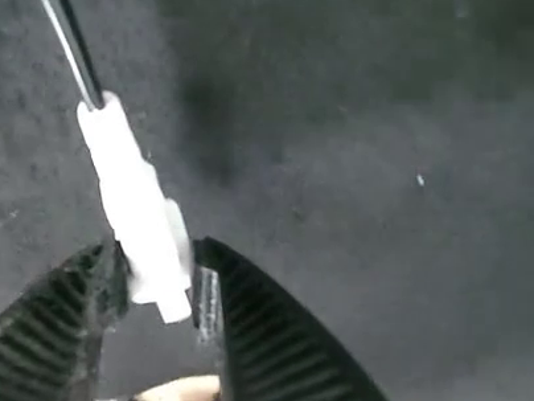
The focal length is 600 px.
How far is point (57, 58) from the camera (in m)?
0.124
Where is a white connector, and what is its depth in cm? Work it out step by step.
Pixel: (148, 222)
Endpoints: (106, 92), (176, 320)
Apparent size = sqrt((176 - 106)^2 + (320 - 92)^2) = 239 px
True size: about 5.1 cm
Depth = focal length * true size / apparent size = 600 * 5.1 / 239 = 12.8 cm
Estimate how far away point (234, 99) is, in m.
0.128
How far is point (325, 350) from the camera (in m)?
0.096
